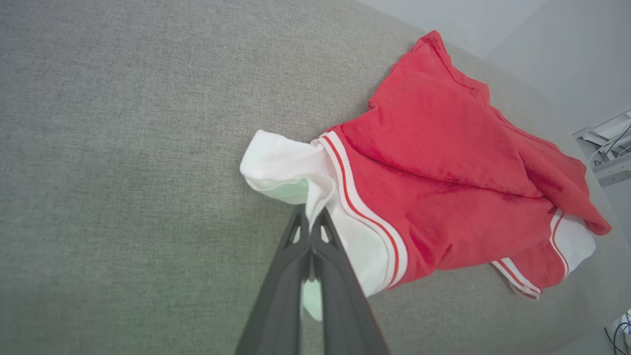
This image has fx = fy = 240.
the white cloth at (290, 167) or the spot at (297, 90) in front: the white cloth at (290, 167)
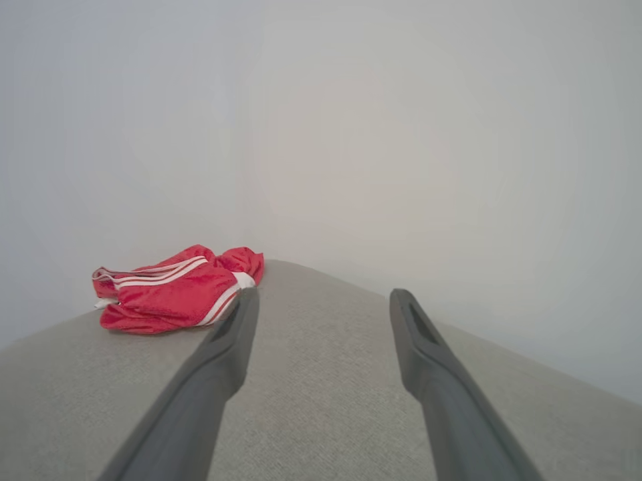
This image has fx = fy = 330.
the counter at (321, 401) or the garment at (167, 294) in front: the counter
